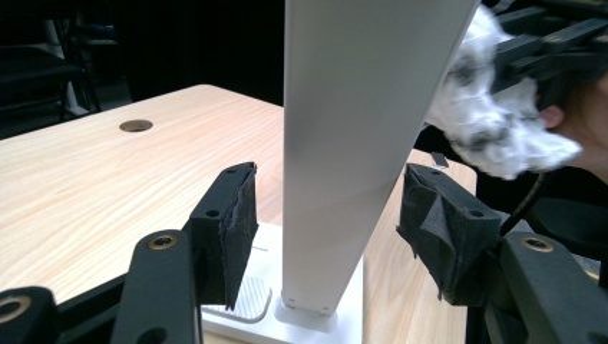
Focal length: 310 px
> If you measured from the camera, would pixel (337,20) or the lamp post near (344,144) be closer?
pixel (337,20)
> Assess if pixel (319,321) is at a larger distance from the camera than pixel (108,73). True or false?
false
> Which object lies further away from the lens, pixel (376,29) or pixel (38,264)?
pixel (38,264)
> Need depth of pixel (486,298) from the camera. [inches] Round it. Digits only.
3
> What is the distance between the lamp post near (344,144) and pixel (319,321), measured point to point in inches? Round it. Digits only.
7
